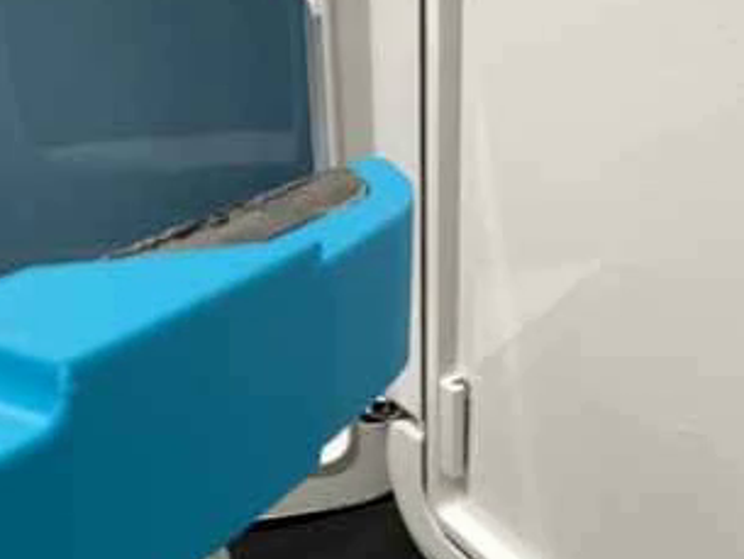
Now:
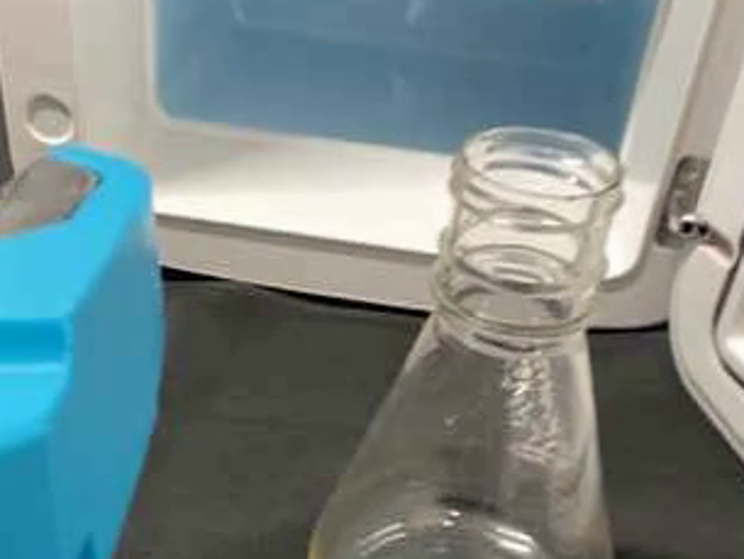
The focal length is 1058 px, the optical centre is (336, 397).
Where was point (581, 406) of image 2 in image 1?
out of view
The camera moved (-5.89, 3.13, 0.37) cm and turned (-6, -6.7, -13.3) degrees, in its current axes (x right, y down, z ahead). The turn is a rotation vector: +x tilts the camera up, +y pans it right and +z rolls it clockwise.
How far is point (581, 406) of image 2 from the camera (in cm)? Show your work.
In image 1: out of view, so can't triangulate
Depth by eye: about 25.1 cm
